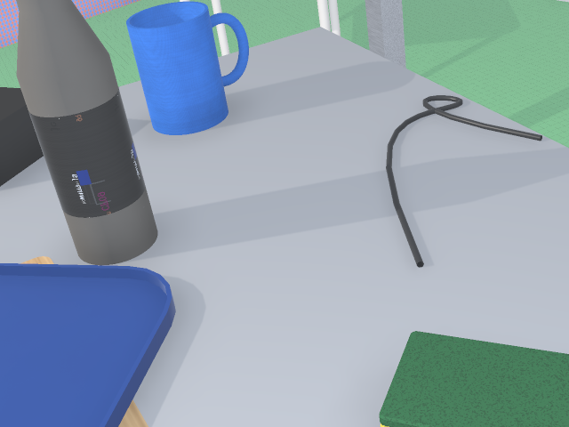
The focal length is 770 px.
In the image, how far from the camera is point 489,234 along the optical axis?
0.51m

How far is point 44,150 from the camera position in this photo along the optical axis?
506 millimetres

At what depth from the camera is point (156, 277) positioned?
0.50 m

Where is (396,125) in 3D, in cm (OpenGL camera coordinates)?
(9.7, 7.6, -66.4)

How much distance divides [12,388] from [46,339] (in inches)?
1.65

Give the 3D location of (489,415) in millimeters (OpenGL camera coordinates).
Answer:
(91, -90, -343)

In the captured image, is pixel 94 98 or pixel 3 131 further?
pixel 3 131

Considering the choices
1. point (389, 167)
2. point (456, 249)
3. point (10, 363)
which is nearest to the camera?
point (10, 363)

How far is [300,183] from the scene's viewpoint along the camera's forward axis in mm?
602

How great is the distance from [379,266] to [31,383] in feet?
0.73

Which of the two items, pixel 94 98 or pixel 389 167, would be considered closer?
pixel 94 98

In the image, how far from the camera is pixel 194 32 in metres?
0.67

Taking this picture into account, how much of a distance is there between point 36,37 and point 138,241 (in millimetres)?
155

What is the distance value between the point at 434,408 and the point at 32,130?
19.14 inches

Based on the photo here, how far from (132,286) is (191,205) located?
4.25 inches

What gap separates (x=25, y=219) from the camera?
2.024 ft

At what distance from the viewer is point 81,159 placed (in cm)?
49.9

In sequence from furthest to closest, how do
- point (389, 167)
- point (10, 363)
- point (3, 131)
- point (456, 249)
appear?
1. point (3, 131)
2. point (389, 167)
3. point (456, 249)
4. point (10, 363)

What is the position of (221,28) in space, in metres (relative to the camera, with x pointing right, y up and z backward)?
(-0.208, 0.613, -2.556)

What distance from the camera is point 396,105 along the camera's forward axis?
27.53 inches

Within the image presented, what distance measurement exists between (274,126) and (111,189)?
22.1 centimetres

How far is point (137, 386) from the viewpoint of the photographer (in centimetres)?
42.9

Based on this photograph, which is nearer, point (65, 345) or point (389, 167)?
point (65, 345)
